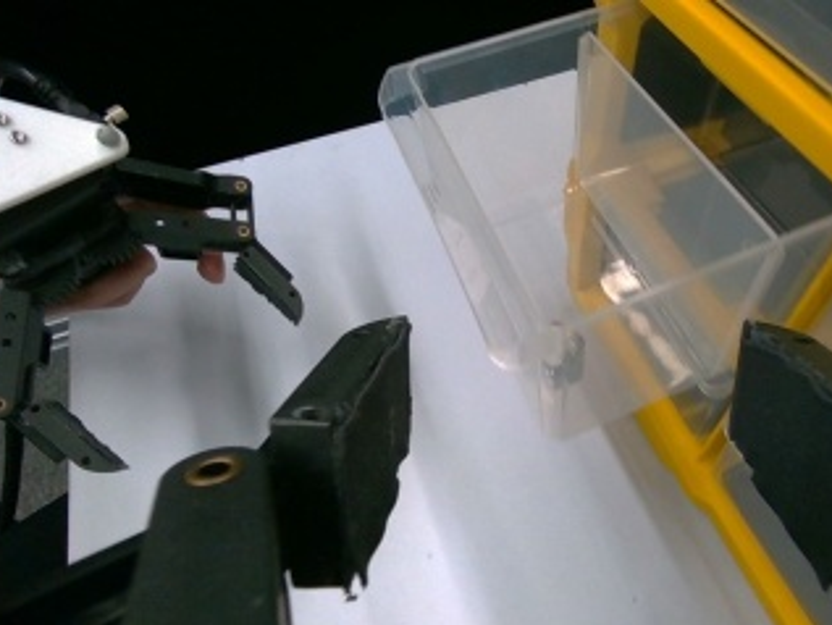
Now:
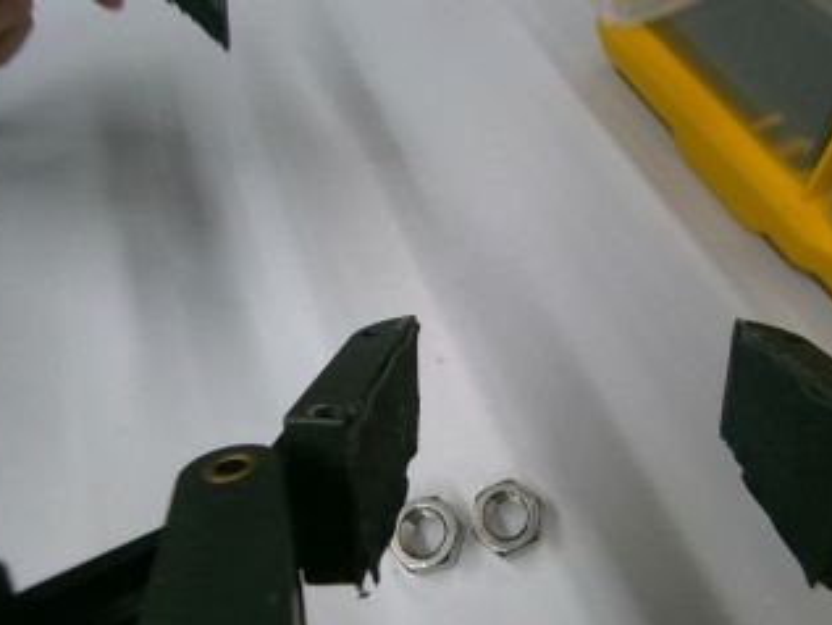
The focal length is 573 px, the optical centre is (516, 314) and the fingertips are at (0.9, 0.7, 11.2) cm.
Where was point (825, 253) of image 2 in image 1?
[710, 502]
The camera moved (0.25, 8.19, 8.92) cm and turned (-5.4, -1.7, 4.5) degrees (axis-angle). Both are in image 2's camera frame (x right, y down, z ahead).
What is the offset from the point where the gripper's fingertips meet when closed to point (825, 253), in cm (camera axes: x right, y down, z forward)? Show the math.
In image 1: (710, 502)
Lens distortion: small
With the camera's turn undone = (710, 502) rotated by (5.4, 1.7, -4.5) degrees = (736, 429)
Shift in y = 429 - 253 = 176 px
Pixels from centre = 429 - 314 = 115 px
Depth = (focal length * move down - pixels from centre * move ahead) / shift = (573 * 8.19 - 115 * 8.92) / 176 = (4692.87 - 1025.8) / 176 = 3667.07 / 176 = 20.8 cm
Right of the camera = (x - centre x) * depth / focal length = (825 - 516) * 20.8 / 573 = 11.2 cm
Down from the camera = (y - centre y) * depth / focal length = (253 - 314) * 20.8 / 573 = -2.2 cm
Offset = (right, down, depth) - fingertips = (11.2, -2.2, 20.8) - (0.9, 0.7, 11.2) = (10.3, -2.9, 9.6) cm
Would closing now pinch that exact spot? no
